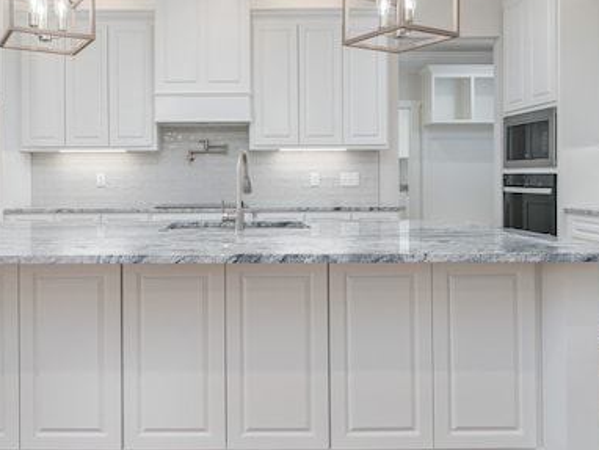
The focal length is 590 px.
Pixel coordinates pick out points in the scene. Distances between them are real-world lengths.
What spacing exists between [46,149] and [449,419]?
378 cm

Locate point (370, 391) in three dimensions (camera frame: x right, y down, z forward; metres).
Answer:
(0.26, 0.63, 2.38)

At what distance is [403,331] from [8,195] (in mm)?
3638

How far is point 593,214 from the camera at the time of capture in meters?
4.45

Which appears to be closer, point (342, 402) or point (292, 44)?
point (342, 402)

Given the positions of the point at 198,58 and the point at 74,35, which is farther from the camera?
the point at 198,58

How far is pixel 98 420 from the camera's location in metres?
2.26

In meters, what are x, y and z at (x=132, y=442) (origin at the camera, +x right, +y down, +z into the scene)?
(-0.65, 0.84, 2.29)

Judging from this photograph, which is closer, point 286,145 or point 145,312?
point 145,312

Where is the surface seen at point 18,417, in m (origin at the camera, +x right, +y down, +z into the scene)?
(-1.09, 0.75, 2.22)

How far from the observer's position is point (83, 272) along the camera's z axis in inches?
87.0

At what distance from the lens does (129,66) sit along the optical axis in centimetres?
470

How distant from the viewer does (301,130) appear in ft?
16.2

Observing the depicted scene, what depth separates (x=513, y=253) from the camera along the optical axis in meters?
2.09

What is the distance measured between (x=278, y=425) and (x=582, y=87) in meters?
3.65

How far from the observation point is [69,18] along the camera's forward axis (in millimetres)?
2376

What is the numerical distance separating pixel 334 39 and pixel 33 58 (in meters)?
2.53

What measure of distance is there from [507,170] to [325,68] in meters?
1.88

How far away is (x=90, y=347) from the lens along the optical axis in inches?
87.8

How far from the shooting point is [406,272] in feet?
7.70

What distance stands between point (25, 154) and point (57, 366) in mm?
3266
